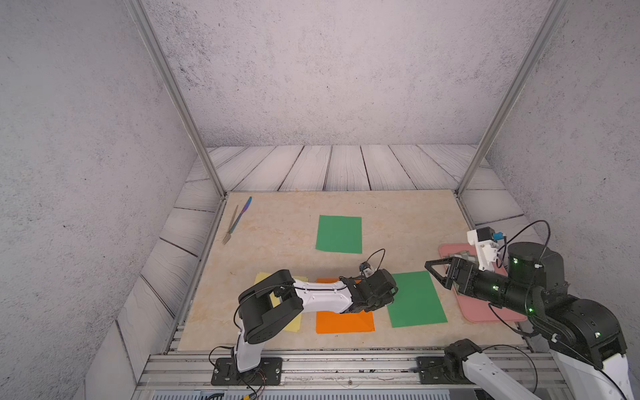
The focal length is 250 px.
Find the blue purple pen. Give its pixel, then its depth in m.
(248, 201), 1.210 m
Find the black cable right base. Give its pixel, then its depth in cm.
(536, 388), 71.7 cm
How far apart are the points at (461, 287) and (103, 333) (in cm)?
82.7
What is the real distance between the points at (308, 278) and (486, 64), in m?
0.96
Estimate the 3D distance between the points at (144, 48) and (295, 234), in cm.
78.7
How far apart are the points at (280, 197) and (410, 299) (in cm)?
72.8
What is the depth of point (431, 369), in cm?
74.1
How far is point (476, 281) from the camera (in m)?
0.49
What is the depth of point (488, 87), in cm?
89.8
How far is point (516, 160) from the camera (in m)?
0.91
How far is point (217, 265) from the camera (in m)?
0.99
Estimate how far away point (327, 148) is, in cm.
109.0
